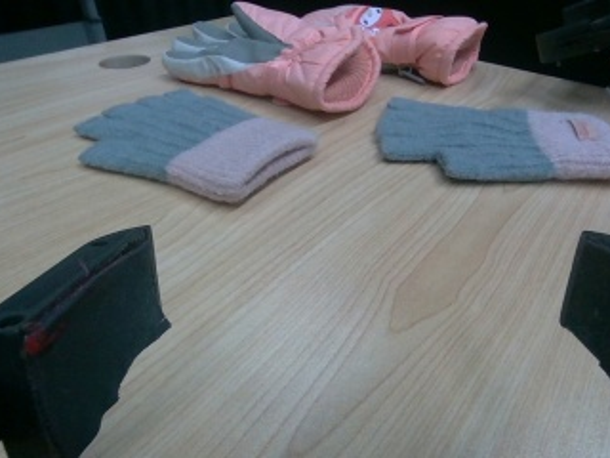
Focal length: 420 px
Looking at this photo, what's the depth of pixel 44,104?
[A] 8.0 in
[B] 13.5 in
B

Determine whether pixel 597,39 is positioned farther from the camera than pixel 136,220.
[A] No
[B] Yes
B

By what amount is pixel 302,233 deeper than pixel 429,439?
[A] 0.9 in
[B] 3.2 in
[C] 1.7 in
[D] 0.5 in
B

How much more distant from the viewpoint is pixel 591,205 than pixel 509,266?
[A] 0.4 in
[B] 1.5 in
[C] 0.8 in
B

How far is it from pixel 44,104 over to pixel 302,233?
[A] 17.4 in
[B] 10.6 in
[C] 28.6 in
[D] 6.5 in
B

